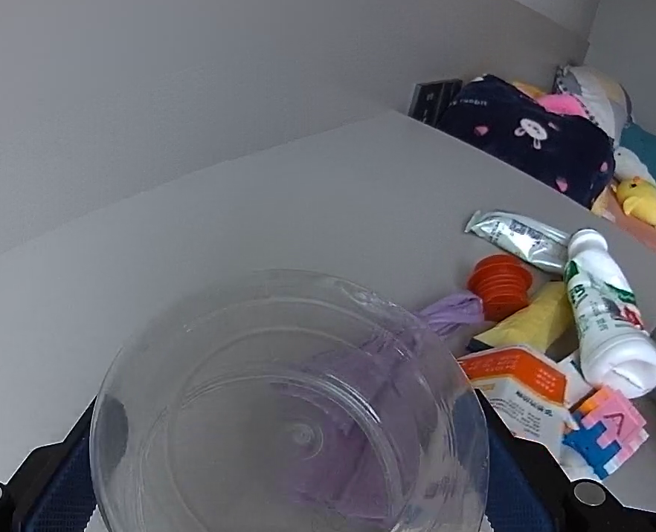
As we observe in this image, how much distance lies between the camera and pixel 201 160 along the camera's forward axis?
36.7 cm

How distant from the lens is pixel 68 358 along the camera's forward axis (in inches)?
7.91

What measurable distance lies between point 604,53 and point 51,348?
3073 mm

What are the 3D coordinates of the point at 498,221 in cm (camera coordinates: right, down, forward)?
(14.1, -3.8, 35.9)

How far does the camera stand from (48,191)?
257mm

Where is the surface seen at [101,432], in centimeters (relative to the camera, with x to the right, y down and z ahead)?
(-4.8, 3.6, 8.5)

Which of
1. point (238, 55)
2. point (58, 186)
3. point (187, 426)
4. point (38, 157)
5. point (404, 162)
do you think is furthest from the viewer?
point (404, 162)

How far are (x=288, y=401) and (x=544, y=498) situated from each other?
0.063 metres

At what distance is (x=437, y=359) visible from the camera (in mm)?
110

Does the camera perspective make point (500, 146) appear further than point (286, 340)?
Yes

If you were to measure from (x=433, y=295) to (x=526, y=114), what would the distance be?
1.595 ft

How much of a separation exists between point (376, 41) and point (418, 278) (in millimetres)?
314

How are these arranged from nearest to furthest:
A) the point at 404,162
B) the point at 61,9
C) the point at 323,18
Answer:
the point at 61,9 → the point at 323,18 → the point at 404,162

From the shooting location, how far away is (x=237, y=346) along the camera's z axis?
109 millimetres

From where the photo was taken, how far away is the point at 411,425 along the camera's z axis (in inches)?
4.11

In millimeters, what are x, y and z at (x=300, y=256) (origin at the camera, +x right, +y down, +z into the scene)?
(-18, -6, 306)

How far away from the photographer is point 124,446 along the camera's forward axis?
8.8cm

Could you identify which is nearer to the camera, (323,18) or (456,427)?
(456,427)

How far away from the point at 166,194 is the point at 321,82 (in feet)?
0.680

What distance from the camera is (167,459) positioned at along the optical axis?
3.62 inches

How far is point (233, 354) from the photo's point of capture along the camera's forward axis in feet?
0.354

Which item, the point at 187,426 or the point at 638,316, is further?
the point at 638,316

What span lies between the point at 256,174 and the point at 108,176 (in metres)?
0.130
